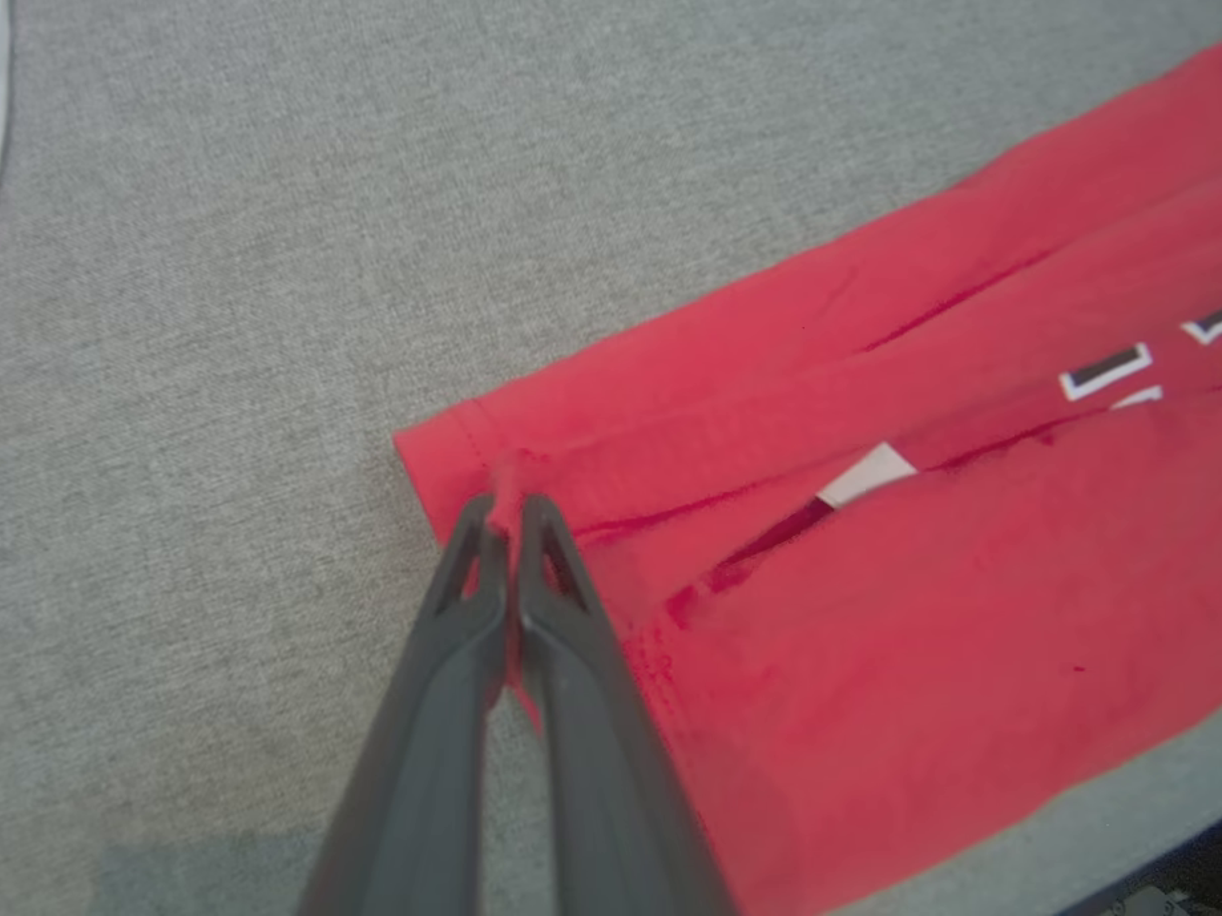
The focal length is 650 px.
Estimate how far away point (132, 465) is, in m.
0.13
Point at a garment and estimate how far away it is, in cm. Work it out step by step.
Location: (1048, 375)
Edges: (885, 217), (1138, 752)
Size in pixels = sqrt((1138 - 885)^2 + (752 - 217)^2) = 592 px
Real size ≈ 13.7 cm
Distance = focal length * real size / size in pixels = 650 * 13.7 / 592 = 15.0 cm
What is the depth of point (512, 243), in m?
0.15
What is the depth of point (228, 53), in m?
0.15
